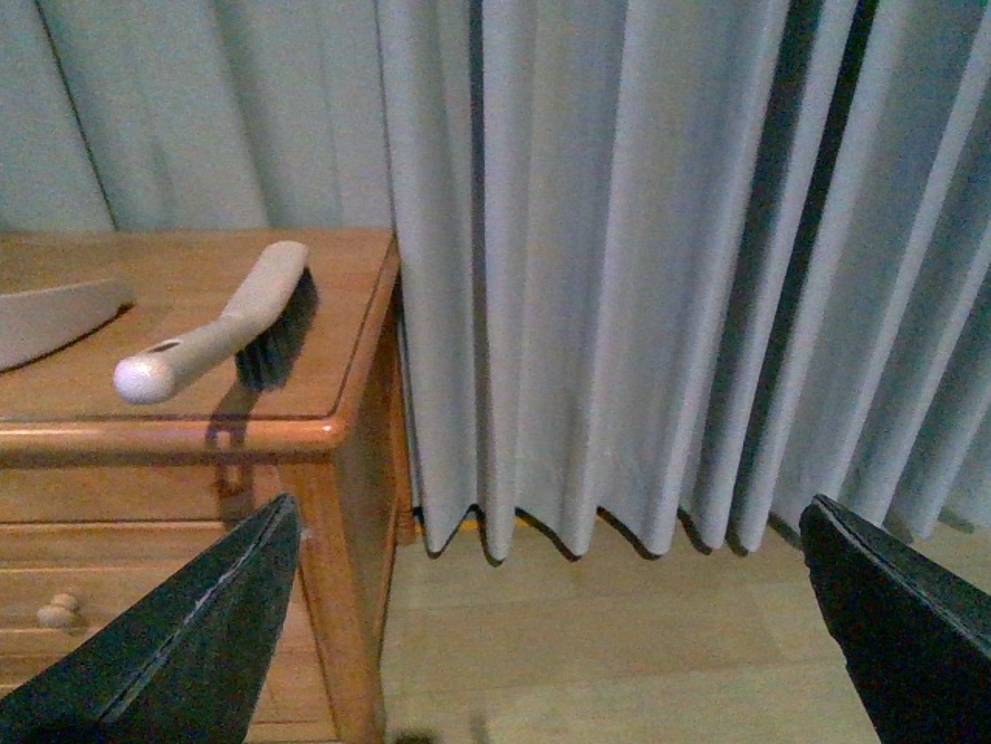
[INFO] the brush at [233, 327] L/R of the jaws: left
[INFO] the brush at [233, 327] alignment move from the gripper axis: left by 6.6 in, then down by 3.5 in
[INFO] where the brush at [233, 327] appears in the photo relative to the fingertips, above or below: above
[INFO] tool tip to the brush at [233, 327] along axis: 10.3 in
